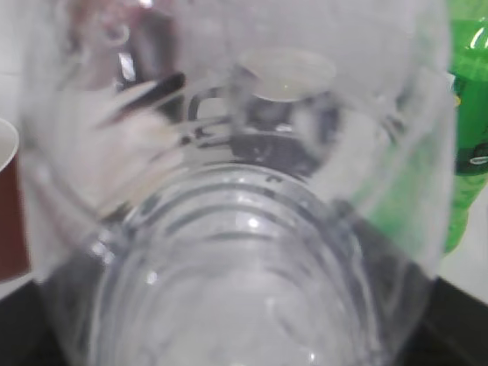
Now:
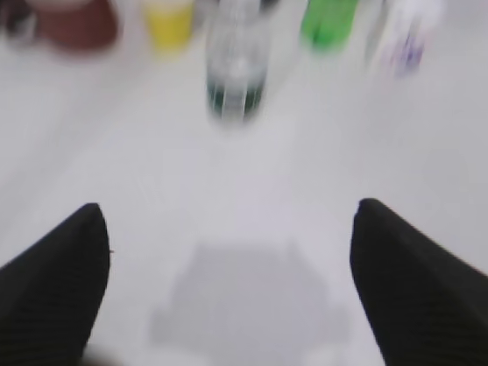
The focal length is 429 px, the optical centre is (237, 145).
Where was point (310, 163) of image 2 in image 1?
out of view
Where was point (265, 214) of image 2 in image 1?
out of view
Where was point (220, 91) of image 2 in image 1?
out of view
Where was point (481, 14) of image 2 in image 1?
out of view
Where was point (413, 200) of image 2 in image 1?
out of view
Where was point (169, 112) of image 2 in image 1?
out of view
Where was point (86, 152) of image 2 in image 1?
out of view
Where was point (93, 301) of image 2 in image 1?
on the gripper
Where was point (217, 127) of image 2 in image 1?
out of view
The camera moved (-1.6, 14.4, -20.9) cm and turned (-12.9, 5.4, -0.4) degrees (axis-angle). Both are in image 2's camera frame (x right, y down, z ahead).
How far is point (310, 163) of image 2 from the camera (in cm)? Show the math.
Same point in image 1: out of view, so can't triangulate
Depth by eye ≈ 39.1 cm
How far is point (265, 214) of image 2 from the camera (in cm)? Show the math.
Same point in image 1: out of view, so can't triangulate
Depth by eye ≈ 36.5 cm
